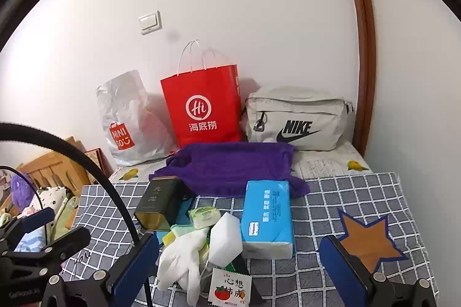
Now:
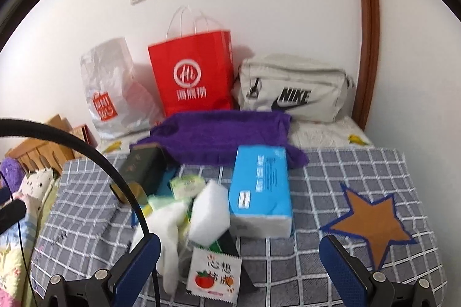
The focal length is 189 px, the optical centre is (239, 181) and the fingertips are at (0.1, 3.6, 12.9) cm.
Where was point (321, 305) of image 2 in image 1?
out of view
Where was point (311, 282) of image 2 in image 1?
[309, 294]
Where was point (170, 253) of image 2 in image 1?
[193, 273]
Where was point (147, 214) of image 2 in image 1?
[171, 240]
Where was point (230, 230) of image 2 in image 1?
[242, 253]
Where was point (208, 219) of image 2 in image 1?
[223, 245]
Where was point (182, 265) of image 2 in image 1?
[203, 282]
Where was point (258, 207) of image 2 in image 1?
[265, 234]
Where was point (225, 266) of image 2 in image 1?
[238, 282]
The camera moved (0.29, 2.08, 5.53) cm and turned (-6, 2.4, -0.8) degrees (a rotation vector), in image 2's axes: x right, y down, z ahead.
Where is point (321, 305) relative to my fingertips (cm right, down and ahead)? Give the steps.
Match in image 1: out of view, so can't triangulate
Depth: about 17.8 cm
Right of the camera: about 9.9 cm
Down from the camera: about 15.1 cm
Offset = (right, down, depth) - fingertips = (9.9, 15.1, 17.8) - (0.1, 3.6, 12.9) = (9.8, 11.5, 4.9) cm
Between the fingers? no
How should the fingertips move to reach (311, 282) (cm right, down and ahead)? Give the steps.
Match in image 1: (309, 294)
Lens distortion: too large to triangulate
Depth: about 19.8 cm
Right of the camera: about 9.0 cm
Down from the camera: about 12.6 cm
Offset = (right, down, depth) - fingertips = (9.0, 12.6, 19.8) - (0.1, 3.6, 12.9) = (8.9, 9.0, 6.9) cm
Between the fingers? no
